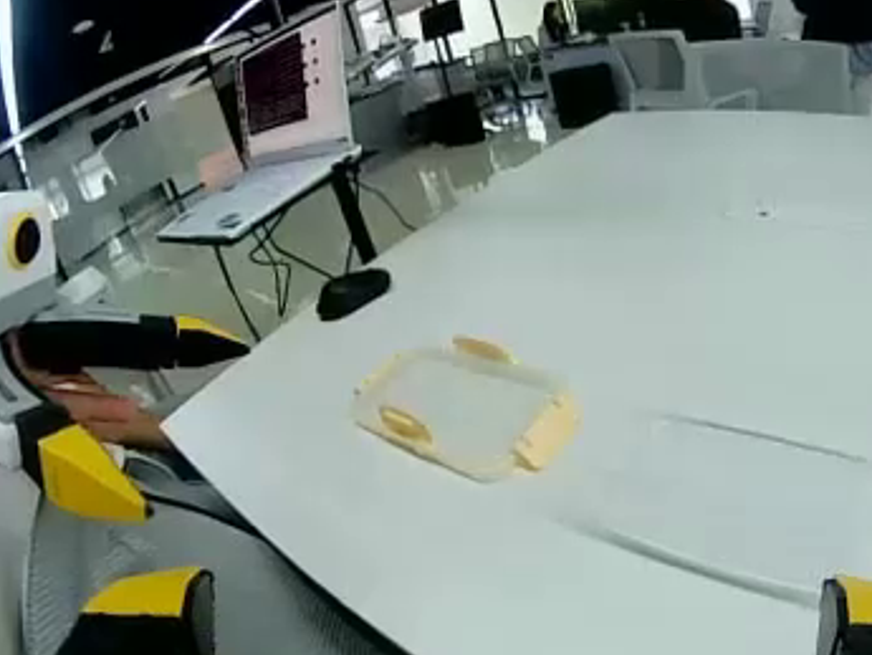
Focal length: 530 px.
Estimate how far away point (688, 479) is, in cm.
31.1
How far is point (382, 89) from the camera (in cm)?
464.7
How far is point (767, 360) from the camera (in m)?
0.38
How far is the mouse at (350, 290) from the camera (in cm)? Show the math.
Physical size ≈ 9.5 cm
Opposite edges: (318, 311), (383, 270)
Size in the image = √((383 - 318)² + (311 - 270)²) = 77 px
Depth = focal length × physical size / size in the image = 530 × 9.5 / 77 = 65.4 cm
